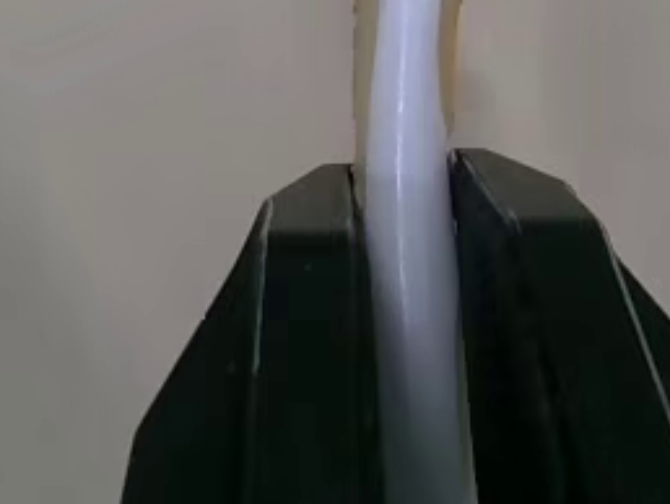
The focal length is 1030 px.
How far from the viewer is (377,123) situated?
3.55 inches

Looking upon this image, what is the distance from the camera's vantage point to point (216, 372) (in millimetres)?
68

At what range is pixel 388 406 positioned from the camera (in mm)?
80

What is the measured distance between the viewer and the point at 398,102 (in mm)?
90

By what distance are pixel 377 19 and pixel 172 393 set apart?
0.147 feet

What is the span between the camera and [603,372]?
6.6 centimetres

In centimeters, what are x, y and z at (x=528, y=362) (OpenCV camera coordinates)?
(1.3, 0.7, 6.8)

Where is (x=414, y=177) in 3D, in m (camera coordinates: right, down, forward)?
(0.007, -0.006, 0.086)

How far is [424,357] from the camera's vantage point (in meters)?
0.081

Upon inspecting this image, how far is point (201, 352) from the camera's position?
0.229 ft

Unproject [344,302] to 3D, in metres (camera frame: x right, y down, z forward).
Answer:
(0.001, 0.003, 0.069)

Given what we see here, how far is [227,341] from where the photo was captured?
0.229 ft

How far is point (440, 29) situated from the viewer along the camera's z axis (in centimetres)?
9.6
